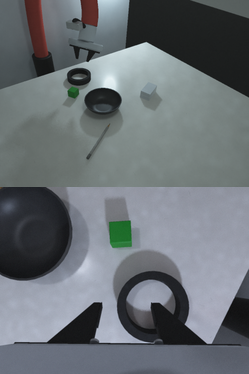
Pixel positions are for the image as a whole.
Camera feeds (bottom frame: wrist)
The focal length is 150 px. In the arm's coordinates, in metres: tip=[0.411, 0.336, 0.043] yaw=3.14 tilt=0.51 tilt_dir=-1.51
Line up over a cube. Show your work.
Cube: pixel (120, 234)
Going straight down, the gripper lands at: (128, 294)
Offset right in the picture ≈ -0.011 m
Offset up in the picture ≈ 0.084 m
Picture right, in the arm's axes = (cos(yaw), sin(yaw)) = (cos(3.14), sin(3.14)) = (-1.000, 0.002)
Picture up, in the arm's axes = (-sin(yaw), cos(yaw)) = (-0.002, -1.000)
Move = offset right × picture right + offset up × picture up = -0.011 × (-1.000, 0.002) + 0.084 × (-0.002, -1.000) = (0.011, -0.084) m
Goal = tip + move = (0.411, 0.336) + (0.011, -0.084) = (0.422, 0.252) m
Distance to move = √(0.011² + (-0.084)²) = 0.085 m
Lined up before the move (within 0.02 m)? 0.085 ≥ 0.02, so no
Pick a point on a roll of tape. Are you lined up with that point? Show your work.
Roll of tape: pixel (176, 291)
Going straight down, the gripper lands at: (128, 294)
Offset right in the picture ≈ 0.066 m
Offset up in the picture ≈ 0.005 m
Picture right, in the arm's axes = (cos(yaw), sin(yaw)) = (cos(3.14), sin(3.14)) = (-1.000, 0.002)
Picture up, in the arm's axes = (-sin(yaw), cos(yaw)) = (-0.002, -1.000)
Move = offset right × picture right + offset up × picture up = 0.066 × (-1.000, 0.002) + 0.005 × (-0.002, -1.000) = (-0.066, -0.005) m
Goal = tip + move = (0.411, 0.336) + (-0.066, -0.005) = (0.345, 0.331) m
Distance to move = √((-0.066)² + (-0.005)²) = 0.066 m
Lined up (within 0.02 m)? 0.066 ≥ 0.02, so no
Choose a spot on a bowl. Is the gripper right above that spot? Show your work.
Bowl: pixel (32, 232)
Going straight down, the gripper lands at: (128, 294)
Offset right in the picture ≈ -0.152 m
Offset up in the picture ≈ 0.097 m
Picture right, in the arm's axes = (cos(yaw), sin(yaw)) = (cos(3.14), sin(3.14)) = (-1.000, 0.002)
Picture up, in the arm's axes = (-sin(yaw), cos(yaw)) = (-0.002, -1.000)
Move = offset right × picture right + offset up × picture up = -0.152 × (-1.000, 0.002) + 0.097 × (-0.002, -1.000) = (0.152, -0.097) m
Goal = tip + move = (0.411, 0.336) + (0.152, -0.097) = (0.563, 0.239) m
Distance to move = √(0.152² + (-0.097)²) = 0.180 m
Lined up (within 0.02 m)? 0.180 ≥ 0.02, so no
